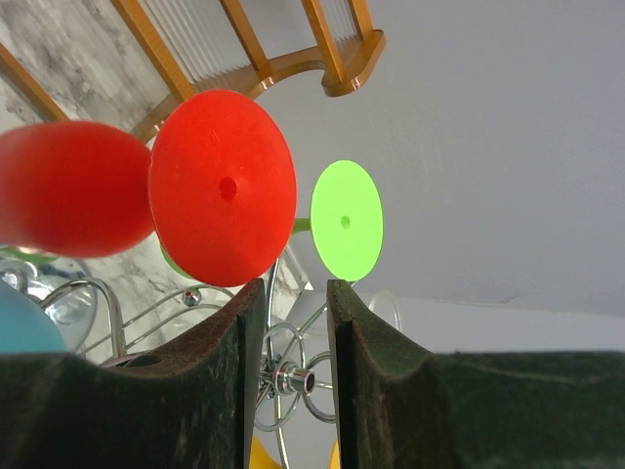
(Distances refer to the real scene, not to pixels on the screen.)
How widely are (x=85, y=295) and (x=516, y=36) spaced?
0.54m

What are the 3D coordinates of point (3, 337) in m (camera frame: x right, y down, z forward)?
(-0.131, 0.043, 0.160)

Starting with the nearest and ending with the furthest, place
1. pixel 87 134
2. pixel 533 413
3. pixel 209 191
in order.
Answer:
pixel 533 413 < pixel 209 191 < pixel 87 134

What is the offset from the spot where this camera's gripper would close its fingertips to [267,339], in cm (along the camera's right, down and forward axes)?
(-1.9, 3.8, 6.2)

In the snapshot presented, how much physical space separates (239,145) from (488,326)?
0.63 meters

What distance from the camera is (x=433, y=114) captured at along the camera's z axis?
0.49 m

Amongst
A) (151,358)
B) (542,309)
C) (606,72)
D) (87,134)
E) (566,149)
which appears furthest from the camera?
(542,309)

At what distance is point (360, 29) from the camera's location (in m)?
0.37

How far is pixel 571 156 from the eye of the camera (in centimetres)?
46.1

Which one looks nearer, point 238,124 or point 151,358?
point 151,358

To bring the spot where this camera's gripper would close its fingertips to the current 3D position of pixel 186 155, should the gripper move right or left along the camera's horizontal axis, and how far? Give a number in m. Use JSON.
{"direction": "left", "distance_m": 0.036}

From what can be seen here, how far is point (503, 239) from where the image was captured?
58.2 cm

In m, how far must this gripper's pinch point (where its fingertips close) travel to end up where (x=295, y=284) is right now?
0.66

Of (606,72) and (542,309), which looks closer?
(606,72)

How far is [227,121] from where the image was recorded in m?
0.14

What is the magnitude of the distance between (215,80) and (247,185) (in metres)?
0.39

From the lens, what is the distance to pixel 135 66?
0.48m

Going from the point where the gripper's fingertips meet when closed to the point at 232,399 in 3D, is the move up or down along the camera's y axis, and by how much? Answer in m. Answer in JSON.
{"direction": "down", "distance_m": 0.018}

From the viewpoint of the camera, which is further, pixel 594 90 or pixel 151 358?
pixel 594 90

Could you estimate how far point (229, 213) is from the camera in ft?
0.47

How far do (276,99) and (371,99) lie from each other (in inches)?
5.68

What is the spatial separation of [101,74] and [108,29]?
57 mm

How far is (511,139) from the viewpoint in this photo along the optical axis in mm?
476

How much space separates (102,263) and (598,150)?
1.959 ft

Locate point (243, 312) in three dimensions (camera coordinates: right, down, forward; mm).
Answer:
(-19, 21, 105)

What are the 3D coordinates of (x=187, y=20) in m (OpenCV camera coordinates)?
(-0.161, -0.274, 0.482)

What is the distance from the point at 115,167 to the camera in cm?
19.2
